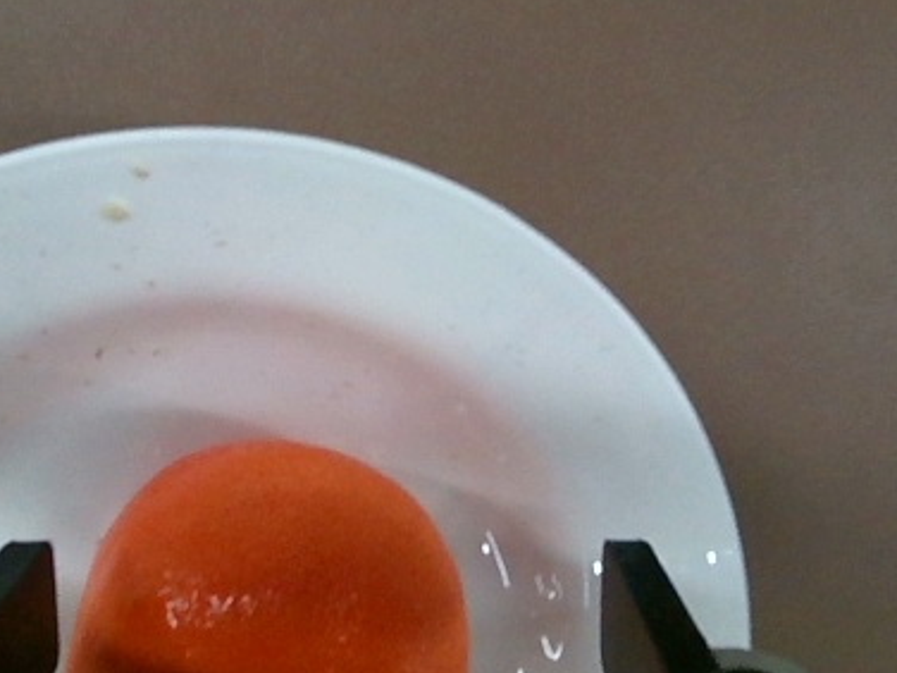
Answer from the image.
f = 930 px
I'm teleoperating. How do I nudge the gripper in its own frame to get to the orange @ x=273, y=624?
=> Go 0.3 inches left, 0.1 inches down and 0.7 inches back.
